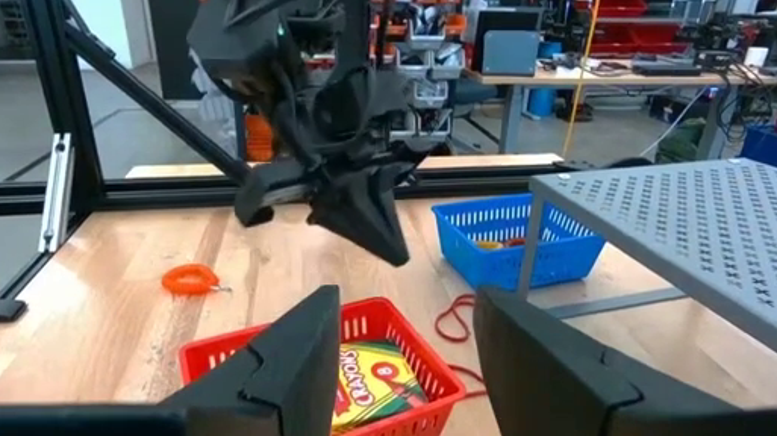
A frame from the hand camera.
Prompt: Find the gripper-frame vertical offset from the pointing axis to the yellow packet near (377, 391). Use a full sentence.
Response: The TCP, moving up or down in gripper coordinates to center on the yellow packet near (377, 391), needs to go 5.9 in down.

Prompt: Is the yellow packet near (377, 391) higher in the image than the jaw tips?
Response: No.

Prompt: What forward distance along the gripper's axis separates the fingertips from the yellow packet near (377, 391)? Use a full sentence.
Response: To be level with the yellow packet near (377, 391), the gripper must still advance 5.9 in.

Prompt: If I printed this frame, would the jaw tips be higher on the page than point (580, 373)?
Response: Yes.

